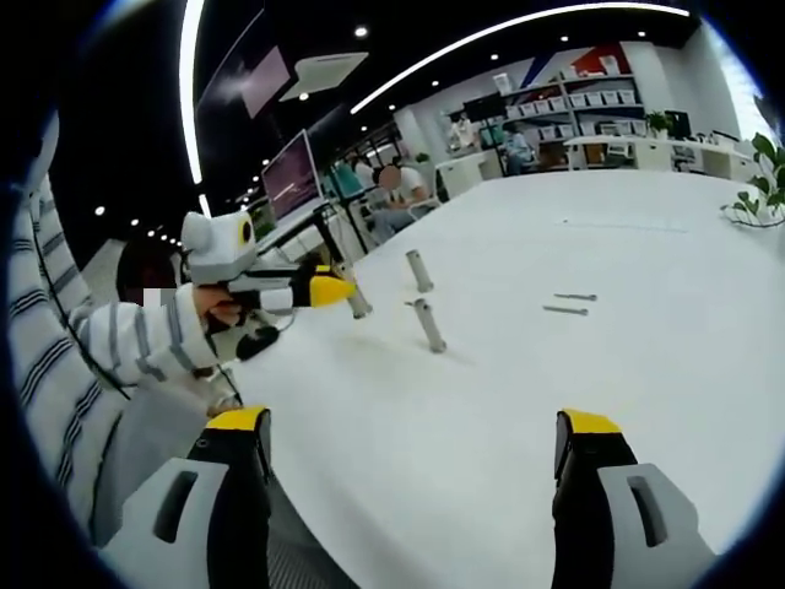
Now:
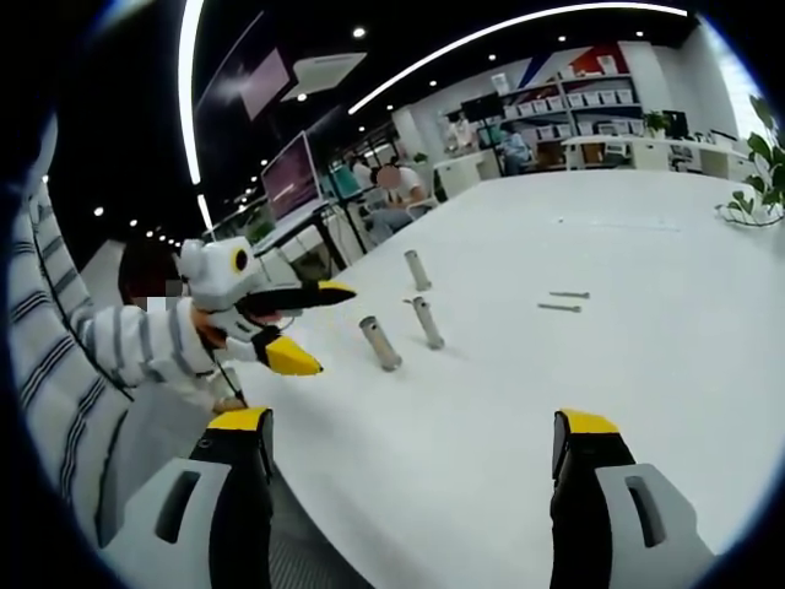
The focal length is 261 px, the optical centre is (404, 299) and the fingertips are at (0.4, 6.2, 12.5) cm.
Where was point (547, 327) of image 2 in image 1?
[551, 330]
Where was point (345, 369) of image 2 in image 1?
[345, 370]
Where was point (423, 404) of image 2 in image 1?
[425, 408]
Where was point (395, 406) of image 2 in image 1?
[396, 410]
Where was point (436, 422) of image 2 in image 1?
[438, 427]
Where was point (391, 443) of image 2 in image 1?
[392, 448]
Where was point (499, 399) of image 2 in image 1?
[503, 404]
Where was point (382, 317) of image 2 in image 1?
[382, 319]
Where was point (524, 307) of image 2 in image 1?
[527, 309]
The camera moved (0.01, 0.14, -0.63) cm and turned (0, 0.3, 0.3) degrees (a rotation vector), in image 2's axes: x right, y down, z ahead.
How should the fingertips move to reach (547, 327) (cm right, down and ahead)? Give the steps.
Same point in image 1: (551, 330)
Lens distortion: too large to triangulate
Depth by eye ≈ 24.1 cm
Right of the camera ≈ 14.8 cm
Down from the camera ≈ 2.9 cm
From the fingertips = (right, down, depth) − fingertips = (14.8, 2.9, 24.1) − (0.4, 6.2, 12.5) = (14.4, -3.3, 11.6) cm
Would the fingertips close on that exact spot? no
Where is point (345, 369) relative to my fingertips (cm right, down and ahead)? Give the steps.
Same point in image 1: (345, 370)
Lens distortion: small
Corrected for the turn = (345, 370) rotated by (0, -0.3, -0.3) degrees = (344, 370)
Parallax in x = 344 − 345 = -1 px, too small to triangulate
Depth by eye ≈ 31.3 cm
Right of the camera ≈ -7.5 cm
Down from the camera ≈ 8.8 cm
From the fingertips = (right, down, depth) − fingertips = (-7.5, 8.8, 31.3) − (0.4, 6.2, 12.5) = (-7.9, 2.6, 18.8) cm
Would the fingertips close on that exact spot? no
